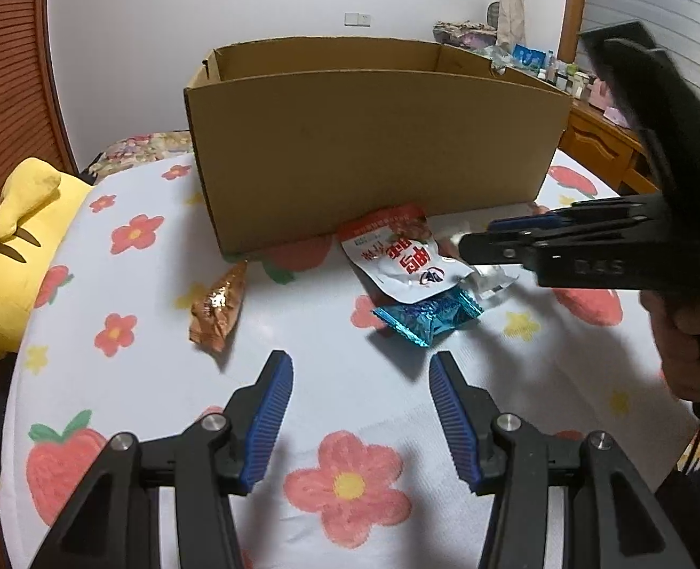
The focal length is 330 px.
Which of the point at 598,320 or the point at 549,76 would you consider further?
the point at 549,76

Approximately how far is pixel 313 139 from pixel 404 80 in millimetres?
65

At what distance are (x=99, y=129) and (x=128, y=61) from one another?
1.538 ft

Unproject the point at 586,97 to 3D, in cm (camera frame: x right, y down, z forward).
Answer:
(121.8, -95.9, 115.8)

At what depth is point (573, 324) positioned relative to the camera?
192 millimetres

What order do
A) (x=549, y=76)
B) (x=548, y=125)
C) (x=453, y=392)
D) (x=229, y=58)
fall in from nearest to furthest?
(x=453, y=392), (x=548, y=125), (x=229, y=58), (x=549, y=76)

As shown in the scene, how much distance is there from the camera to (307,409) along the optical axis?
0.154 meters

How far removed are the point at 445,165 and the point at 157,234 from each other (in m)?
0.238

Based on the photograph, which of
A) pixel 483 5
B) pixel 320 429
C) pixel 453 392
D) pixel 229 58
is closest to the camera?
pixel 453 392

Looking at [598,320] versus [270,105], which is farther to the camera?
[598,320]

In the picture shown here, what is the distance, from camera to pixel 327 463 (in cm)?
13.6

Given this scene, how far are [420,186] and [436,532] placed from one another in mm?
222

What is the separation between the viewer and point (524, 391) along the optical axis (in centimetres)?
16.0

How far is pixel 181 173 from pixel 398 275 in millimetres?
267

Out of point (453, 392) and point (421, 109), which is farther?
point (421, 109)

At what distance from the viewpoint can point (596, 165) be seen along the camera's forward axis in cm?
102.4

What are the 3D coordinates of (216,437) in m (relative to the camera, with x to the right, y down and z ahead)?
(-0.033, 0.038, 0.070)

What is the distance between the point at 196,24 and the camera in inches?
48.96

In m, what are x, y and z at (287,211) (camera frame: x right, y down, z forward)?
(-0.042, -0.049, 0.213)

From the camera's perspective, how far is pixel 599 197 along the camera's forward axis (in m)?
0.325

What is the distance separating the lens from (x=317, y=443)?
0.142 m

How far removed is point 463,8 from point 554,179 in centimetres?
222.4

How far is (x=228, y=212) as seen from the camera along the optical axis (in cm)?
19.8
